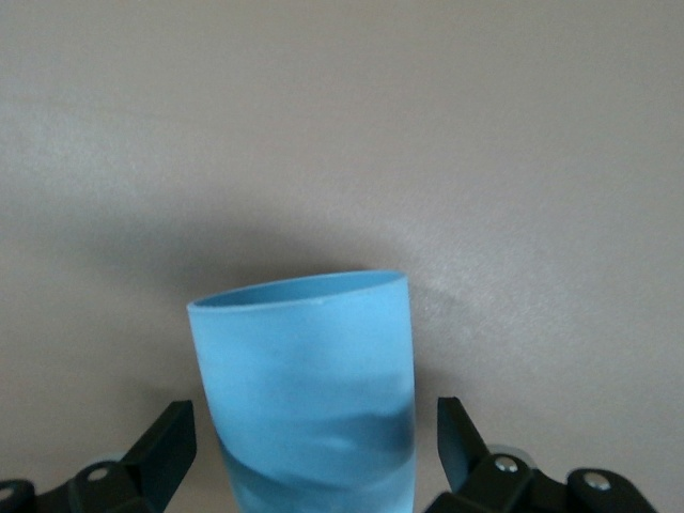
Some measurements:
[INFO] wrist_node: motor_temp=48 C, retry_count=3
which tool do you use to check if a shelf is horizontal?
A spirit level
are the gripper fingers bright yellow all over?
No, the gripper fingers are black.
Distance from camera: which is greater, the spot at 527,408 or the spot at 373,308? Reply in plain English.
Depth comparison of the spot at 527,408 and the spot at 373,308: the farther is the spot at 527,408.
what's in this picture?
A plain light blue cup sits between two black gripper fingers against a smooth grey-beige surface.
Give me the depth of the spot at 33,298. Reply in plain English.
From the lens, the spot at 33,298 is about 19 cm away.
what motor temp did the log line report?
48 C
the spot at 253,84 further from lens than the cup at 311,397
yes
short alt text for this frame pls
Blue cup between black gripper fingers
